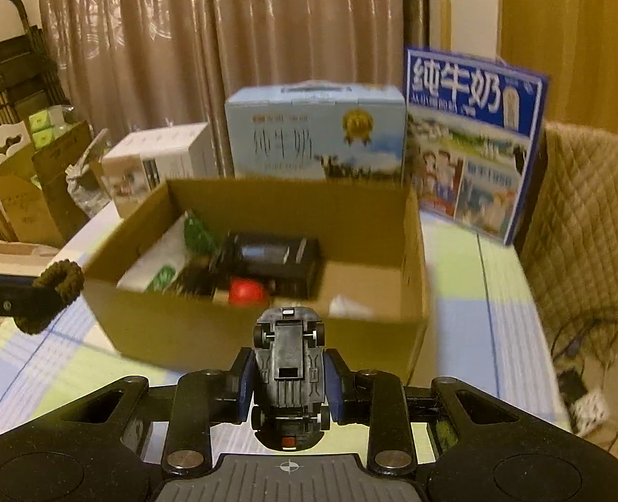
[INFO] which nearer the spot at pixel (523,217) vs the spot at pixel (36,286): The spot at pixel (36,286)
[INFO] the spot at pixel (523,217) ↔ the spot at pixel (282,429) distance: 631 millimetres
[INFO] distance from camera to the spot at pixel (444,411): 74 millimetres
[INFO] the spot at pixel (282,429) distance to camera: 116 millimetres
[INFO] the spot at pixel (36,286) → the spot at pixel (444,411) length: 222 millimetres
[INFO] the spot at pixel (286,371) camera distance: 126 millimetres
